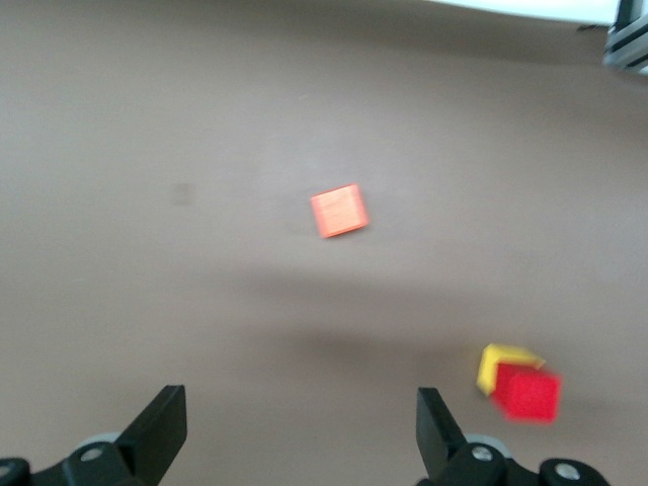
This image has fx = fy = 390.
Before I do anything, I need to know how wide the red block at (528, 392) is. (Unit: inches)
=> 2.6 in
